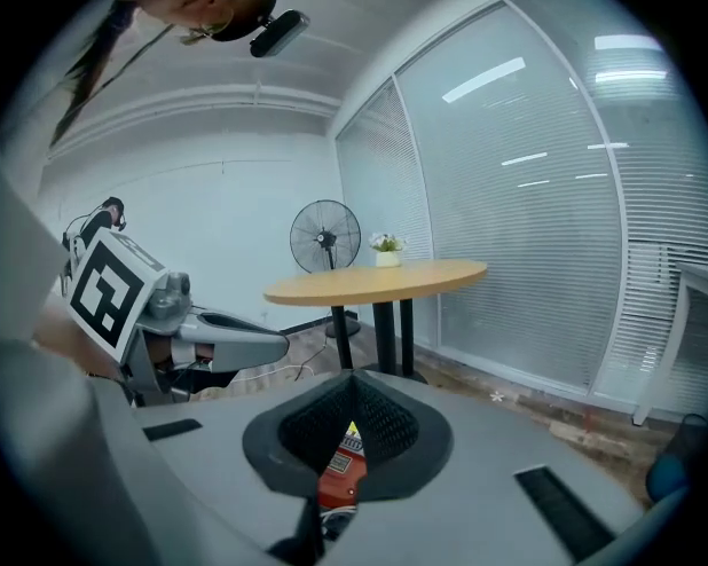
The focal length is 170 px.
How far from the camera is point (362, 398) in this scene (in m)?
0.10

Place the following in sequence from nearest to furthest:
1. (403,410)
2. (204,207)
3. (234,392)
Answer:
(403,410) < (234,392) < (204,207)

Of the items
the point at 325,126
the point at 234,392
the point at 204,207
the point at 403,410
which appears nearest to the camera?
the point at 403,410

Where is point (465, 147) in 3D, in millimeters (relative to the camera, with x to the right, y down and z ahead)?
(641, -783, 738)

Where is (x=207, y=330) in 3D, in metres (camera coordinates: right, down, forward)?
(-0.117, 0.038, 0.111)

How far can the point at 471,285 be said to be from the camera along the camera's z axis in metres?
0.95

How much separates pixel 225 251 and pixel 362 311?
1633 mm

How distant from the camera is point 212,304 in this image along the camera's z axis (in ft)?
4.80

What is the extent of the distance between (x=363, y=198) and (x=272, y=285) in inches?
52.23

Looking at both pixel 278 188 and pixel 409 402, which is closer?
pixel 409 402

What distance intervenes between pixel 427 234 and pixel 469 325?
68.1cm

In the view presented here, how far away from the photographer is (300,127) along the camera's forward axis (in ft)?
5.45

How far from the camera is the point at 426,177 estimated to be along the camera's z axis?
1014 mm

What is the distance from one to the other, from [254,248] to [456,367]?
2.06m

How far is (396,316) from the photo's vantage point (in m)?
1.56

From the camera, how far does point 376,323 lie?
2.036 feet

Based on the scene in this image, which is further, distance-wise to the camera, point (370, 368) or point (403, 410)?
point (370, 368)

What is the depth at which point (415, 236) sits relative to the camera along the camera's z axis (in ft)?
3.99

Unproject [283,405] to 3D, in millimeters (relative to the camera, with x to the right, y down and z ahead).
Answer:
(-32, 56, 66)

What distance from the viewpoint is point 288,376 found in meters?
1.17

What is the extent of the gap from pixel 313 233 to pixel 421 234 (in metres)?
1.02

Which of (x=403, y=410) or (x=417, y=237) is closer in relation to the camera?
(x=403, y=410)

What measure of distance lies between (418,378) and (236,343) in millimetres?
1149
